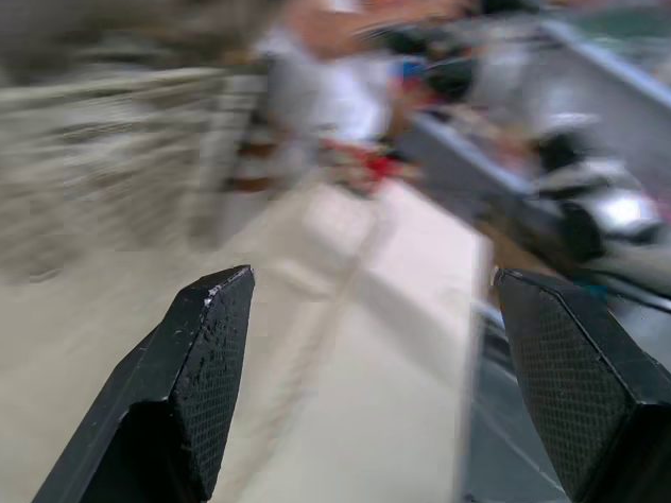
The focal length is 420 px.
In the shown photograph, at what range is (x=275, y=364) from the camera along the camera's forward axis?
1.085 ft

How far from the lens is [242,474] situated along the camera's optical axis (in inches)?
10.03

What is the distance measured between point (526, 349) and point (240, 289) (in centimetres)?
6.2

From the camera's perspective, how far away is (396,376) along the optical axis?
0.39m

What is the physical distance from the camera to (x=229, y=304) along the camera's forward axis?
84 mm

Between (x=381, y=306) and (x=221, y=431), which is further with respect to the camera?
(x=381, y=306)

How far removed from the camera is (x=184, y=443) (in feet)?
0.20

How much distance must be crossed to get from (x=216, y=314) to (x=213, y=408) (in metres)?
0.02

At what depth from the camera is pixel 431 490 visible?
313mm

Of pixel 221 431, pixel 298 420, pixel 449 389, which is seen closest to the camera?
pixel 221 431

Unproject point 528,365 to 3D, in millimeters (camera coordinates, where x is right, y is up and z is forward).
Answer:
(39, -23, 85)

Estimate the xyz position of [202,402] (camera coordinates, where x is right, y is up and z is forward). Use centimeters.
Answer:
(-2.1, -2.4, 6.7)

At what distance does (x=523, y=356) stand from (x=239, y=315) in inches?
2.41

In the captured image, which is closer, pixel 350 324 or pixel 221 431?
pixel 221 431

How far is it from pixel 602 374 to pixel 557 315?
0.56 inches

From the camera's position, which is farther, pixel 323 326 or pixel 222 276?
pixel 323 326

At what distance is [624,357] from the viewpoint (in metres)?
0.06

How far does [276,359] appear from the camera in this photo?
33.5cm

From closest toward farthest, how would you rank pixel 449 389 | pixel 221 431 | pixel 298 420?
pixel 221 431 → pixel 298 420 → pixel 449 389

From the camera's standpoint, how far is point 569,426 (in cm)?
7.0

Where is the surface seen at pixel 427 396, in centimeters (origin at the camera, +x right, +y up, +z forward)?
(8.5, -13.4, 38.8)

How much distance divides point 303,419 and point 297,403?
0.01 m
